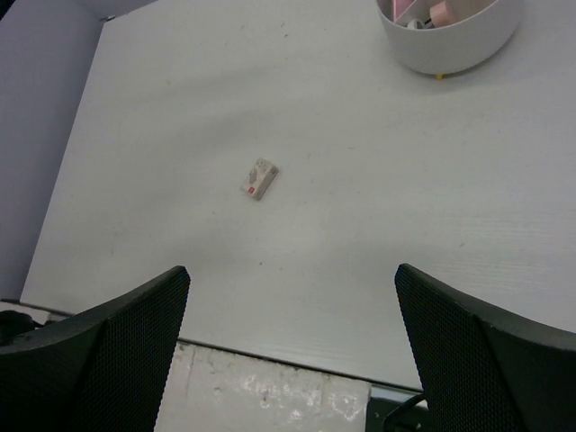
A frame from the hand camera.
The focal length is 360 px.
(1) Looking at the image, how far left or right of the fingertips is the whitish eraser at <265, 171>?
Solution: 1.6 inches to the left or so.
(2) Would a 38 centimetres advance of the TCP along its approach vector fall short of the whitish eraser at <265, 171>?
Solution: No
